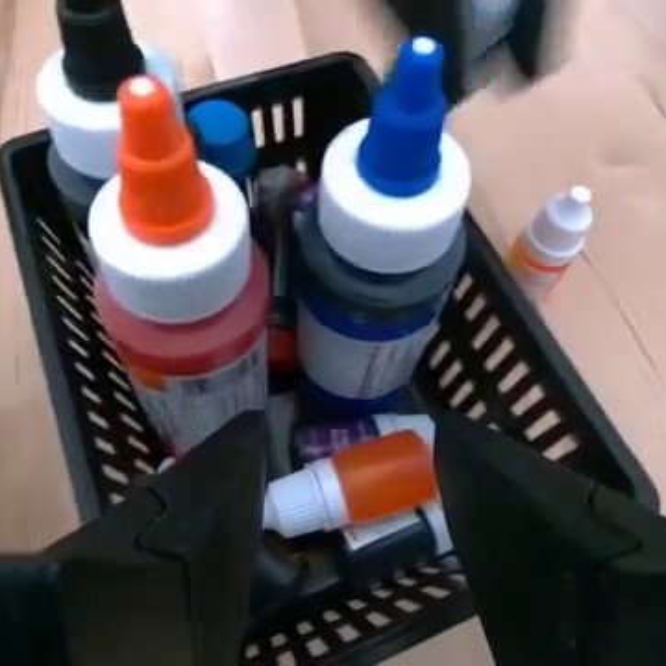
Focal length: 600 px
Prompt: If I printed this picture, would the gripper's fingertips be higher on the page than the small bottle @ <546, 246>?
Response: No.

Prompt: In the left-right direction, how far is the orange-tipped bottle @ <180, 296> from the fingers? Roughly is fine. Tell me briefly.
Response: Just about 1 inch left.

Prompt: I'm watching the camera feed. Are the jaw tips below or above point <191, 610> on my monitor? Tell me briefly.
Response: In the picture, the jaw tips are above point <191, 610>.

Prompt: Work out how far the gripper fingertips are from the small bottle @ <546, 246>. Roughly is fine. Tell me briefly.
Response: Estimated at 4 inches.

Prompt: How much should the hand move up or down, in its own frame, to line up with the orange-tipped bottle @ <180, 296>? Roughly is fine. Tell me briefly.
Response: Just 1 inch up.

